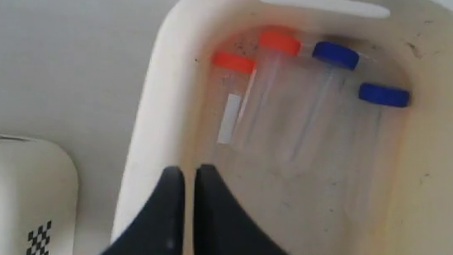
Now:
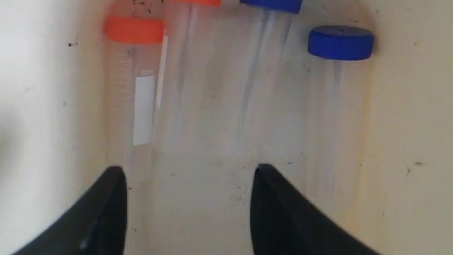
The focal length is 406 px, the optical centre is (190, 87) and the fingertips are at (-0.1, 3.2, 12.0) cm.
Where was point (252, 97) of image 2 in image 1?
[311, 127]
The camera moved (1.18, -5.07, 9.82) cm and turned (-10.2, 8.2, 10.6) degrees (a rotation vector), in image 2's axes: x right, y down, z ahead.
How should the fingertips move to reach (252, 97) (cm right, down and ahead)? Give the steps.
Same point in image 1: (311, 127)
Lens distortion: small
Corrected for the turn = (311, 127) rotated by (10.2, -8.2, -10.6) degrees = (249, 38)
Parallax in y = 38 - 97 = -59 px
Pixels from centre = 38 - 87 = -49 px
Depth = (focal length * move down - pixels from centre * move ahead) / parallax = (406 * (-5.07) - (-49) * 9.82) / (-59) = (-2058.42 - (-481.18)) / (-59) = -1577.24 / (-59) = 26.7 cm
Right of the camera = (x - centre x) * depth / focal length = (252 - 190) * 26.7 / 406 = 4.1 cm
Down from the camera = (y - centre y) * depth / focal length = (97 - 87) * 26.7 / 406 = 0.7 cm
Offset = (right, down, depth) - fingertips = (4.1, 0.7, 26.7) - (-0.1, 3.2, 12.0) = (4.2, -2.5, 14.7) cm
Would closing now pinch that exact spot? no
